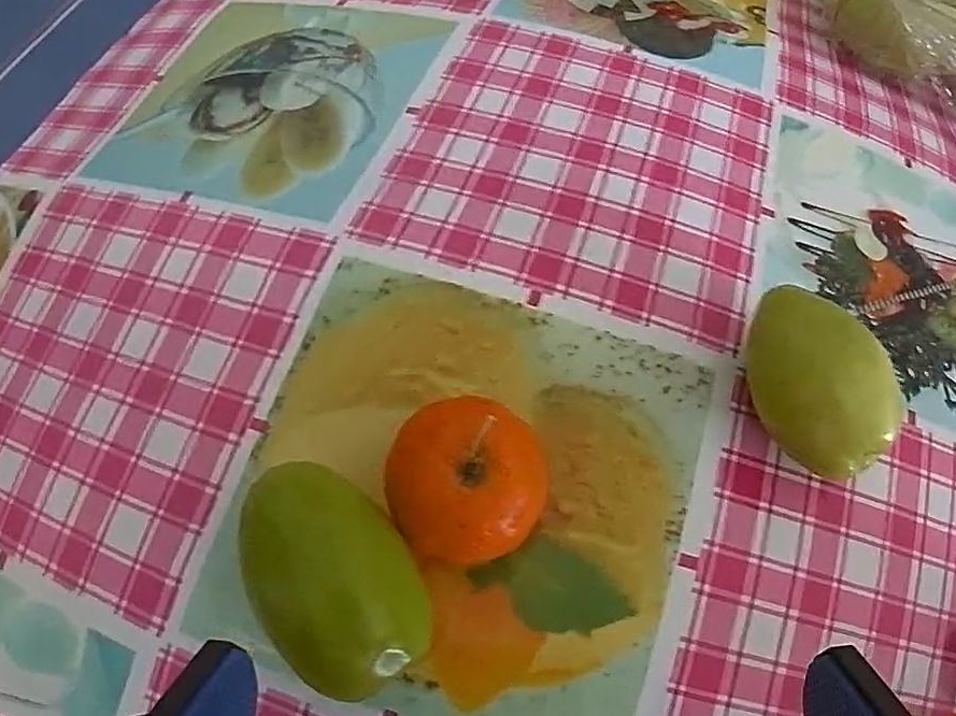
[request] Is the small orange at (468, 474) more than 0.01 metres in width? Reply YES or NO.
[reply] YES
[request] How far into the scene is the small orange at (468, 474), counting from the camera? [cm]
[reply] Close to 13.7 centimetres.
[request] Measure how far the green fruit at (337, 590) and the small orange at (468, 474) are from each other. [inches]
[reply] My estimate is 1.4 inches.
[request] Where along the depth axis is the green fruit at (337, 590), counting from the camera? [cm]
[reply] Close to 12.4 centimetres.
